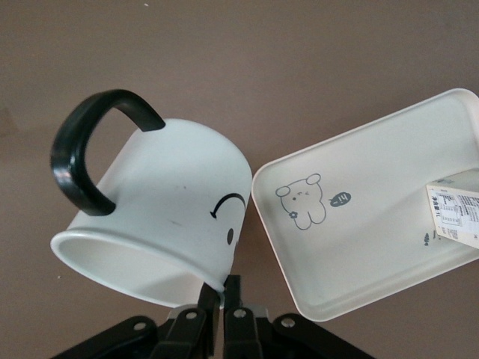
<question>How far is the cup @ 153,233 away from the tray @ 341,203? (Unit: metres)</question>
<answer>0.298 m</answer>
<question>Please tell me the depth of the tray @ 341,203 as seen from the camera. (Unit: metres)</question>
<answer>0.369 m</answer>
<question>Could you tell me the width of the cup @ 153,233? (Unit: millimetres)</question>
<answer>92 mm</answer>
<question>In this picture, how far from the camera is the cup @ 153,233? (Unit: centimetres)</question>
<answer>12.0 cm</answer>
